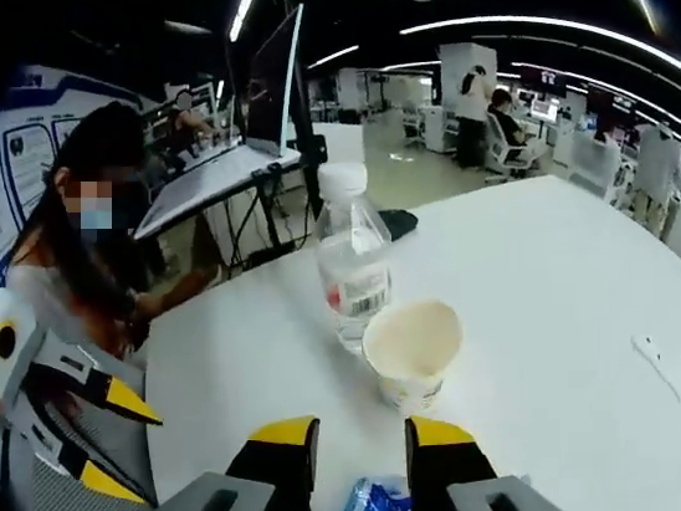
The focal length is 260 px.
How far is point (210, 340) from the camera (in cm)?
29.5
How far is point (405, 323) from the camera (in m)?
0.194
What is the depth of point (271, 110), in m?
0.313
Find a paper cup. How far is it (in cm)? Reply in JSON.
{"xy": [411, 340], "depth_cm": 19.4}
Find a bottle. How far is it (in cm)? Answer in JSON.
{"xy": [354, 236], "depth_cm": 17.1}
